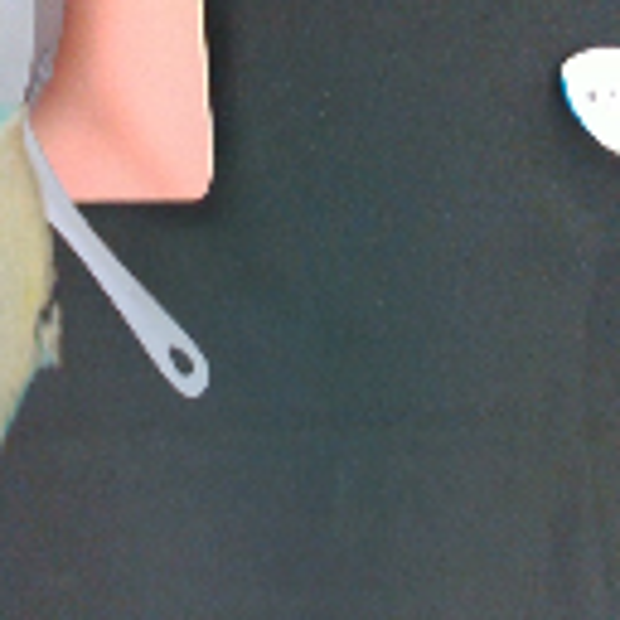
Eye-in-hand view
How far apart, point to point, are the spot at pixel 94,370 and the pot handle seen at 123,293? I need it in cm.
Answer:
approx. 11.2cm
How far apart, point to point, are the spot at pixel 438,41 and the spot at pixel 263,404? I need it in cm.
Answer:
approx. 17.9cm
How far apart, point to point, are the spot at pixel 573,75 and the spot at pixel 380,535? I need it in cm.
Answer:
approx. 23.4cm
